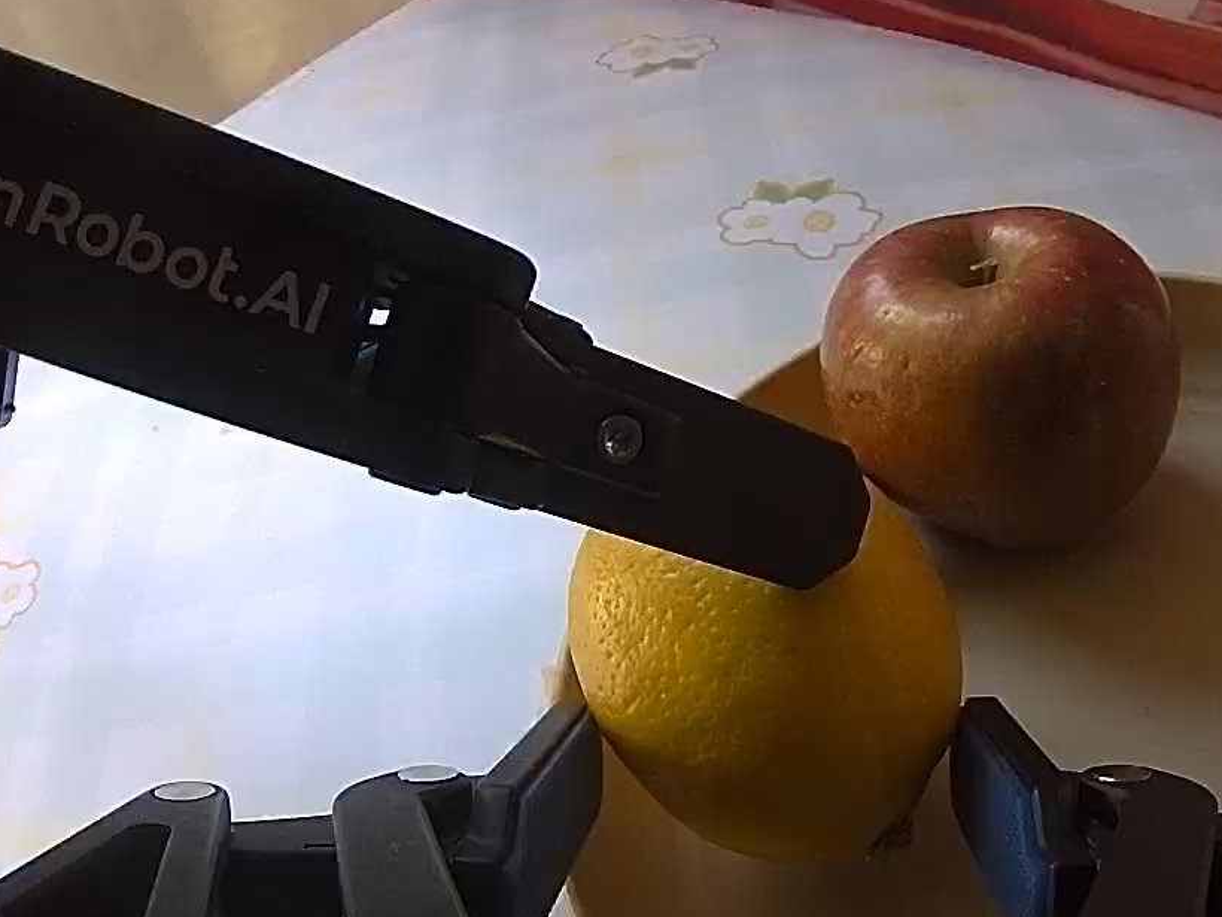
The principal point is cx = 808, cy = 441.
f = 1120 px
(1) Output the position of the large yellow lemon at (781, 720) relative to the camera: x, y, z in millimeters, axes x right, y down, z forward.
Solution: (1, 29, 121)
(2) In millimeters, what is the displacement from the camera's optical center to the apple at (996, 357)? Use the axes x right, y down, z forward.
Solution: (36, -17, 181)
